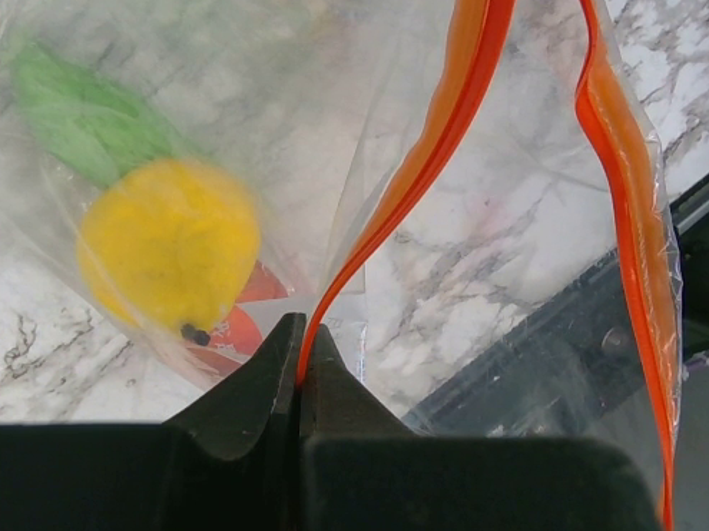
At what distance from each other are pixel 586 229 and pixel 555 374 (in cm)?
12.4

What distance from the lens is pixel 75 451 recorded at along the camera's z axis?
31 millimetres

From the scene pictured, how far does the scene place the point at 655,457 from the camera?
0.586 meters

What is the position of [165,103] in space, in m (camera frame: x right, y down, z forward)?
(-0.096, -0.082, 0.278)

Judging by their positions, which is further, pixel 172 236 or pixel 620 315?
pixel 620 315

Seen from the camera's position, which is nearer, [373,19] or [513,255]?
[373,19]

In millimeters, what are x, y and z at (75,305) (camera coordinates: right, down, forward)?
(-147, 21, 287)

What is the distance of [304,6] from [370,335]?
0.206 meters

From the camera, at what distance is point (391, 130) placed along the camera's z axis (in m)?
0.340

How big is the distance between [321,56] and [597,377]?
37.1cm

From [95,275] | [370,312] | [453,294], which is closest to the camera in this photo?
[95,275]

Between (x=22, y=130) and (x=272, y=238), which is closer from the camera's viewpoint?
(x=22, y=130)

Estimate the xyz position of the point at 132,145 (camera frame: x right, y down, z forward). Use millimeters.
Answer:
(-111, -60, 275)

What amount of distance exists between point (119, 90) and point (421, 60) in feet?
0.566

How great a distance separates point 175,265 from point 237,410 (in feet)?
0.719

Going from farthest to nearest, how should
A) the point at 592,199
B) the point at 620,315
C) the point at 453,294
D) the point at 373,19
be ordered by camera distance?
the point at 620,315 > the point at 592,199 > the point at 453,294 > the point at 373,19

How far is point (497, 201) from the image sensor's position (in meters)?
0.393

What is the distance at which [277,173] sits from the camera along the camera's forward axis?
31.6 centimetres

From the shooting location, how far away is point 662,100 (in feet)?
1.428

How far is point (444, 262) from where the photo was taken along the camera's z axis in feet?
1.276

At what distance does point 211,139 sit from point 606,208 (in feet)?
1.021

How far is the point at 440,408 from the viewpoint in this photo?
429mm

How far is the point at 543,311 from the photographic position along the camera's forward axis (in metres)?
0.447
